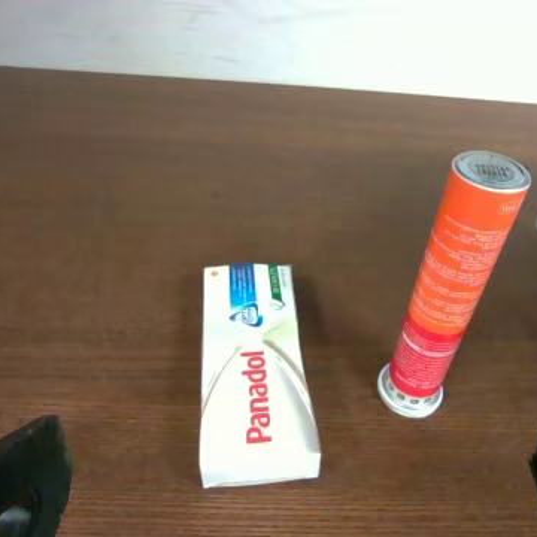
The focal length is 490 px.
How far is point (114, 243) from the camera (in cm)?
33.3
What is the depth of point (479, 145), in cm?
49.1
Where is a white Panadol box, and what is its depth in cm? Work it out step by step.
Location: (257, 418)
Edge pixels: (202, 376), (303, 372)
Size in pixels = sqrt((303 - 202)**2 + (376 - 372)**2) = 101 px
True size ~ 4.7 cm
Distance from the camera = focal length * true size / size in pixels = 490 * 4.7 / 101 = 22.8 cm
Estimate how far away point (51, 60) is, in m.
0.538
